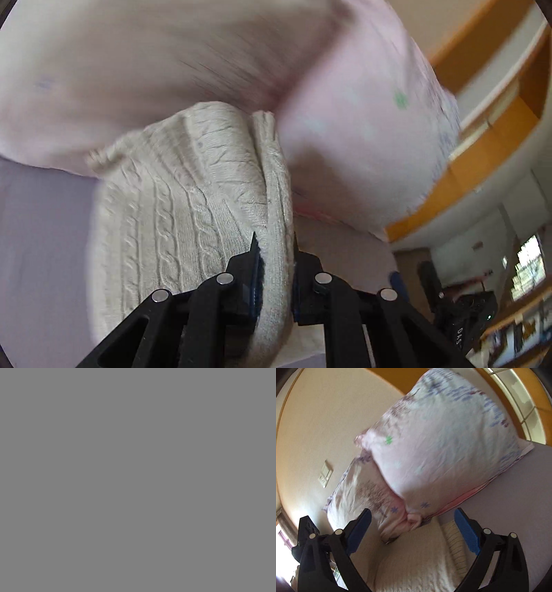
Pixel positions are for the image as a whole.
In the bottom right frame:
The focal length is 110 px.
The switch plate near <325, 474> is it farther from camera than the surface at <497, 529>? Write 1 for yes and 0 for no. 1
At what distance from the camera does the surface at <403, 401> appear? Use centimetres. around 23.7 centimetres
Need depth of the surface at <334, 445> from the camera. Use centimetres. around 41.2 centimetres
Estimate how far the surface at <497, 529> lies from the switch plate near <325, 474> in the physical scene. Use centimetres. around 77.3 centimetres
